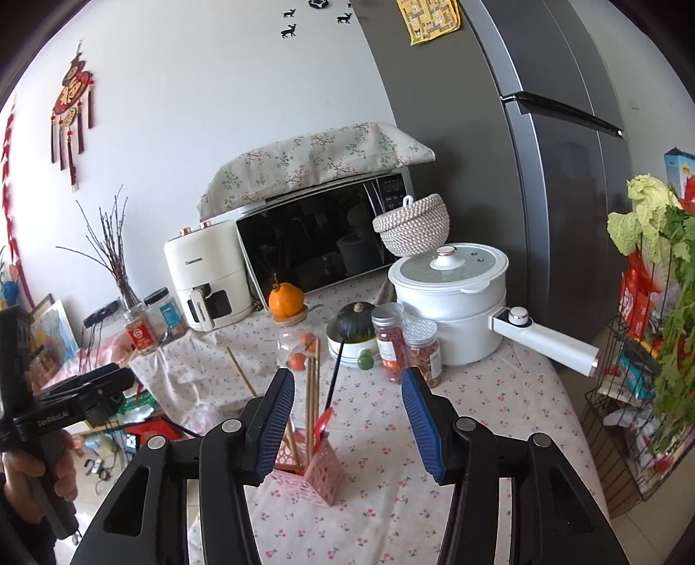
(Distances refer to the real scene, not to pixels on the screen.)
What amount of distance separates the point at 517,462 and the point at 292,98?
108.7 cm

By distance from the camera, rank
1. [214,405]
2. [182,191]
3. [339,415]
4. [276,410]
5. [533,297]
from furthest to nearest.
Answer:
1. [182,191]
2. [214,405]
3. [533,297]
4. [339,415]
5. [276,410]

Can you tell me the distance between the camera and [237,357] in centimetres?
72.9

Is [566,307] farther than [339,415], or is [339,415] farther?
[566,307]

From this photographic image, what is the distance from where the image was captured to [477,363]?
1.544ft

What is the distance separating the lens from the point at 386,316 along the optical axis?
17.28 inches

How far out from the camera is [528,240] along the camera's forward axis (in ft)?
1.696

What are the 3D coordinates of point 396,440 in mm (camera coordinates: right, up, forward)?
(73, -210, 378)

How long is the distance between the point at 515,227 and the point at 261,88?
0.956 m

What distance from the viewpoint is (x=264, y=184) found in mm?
543

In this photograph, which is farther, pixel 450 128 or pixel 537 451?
pixel 450 128

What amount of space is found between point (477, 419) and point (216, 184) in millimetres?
692

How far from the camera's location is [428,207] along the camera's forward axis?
49.0 cm

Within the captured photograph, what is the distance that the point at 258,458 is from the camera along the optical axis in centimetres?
6.5

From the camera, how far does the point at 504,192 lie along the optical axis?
53.0cm

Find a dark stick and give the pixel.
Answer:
(334, 376)

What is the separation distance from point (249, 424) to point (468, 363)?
1.594 feet

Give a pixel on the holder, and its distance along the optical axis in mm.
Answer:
(319, 470), 289 mm

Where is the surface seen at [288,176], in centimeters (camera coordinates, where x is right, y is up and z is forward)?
(-14.2, 30.1, 55.8)
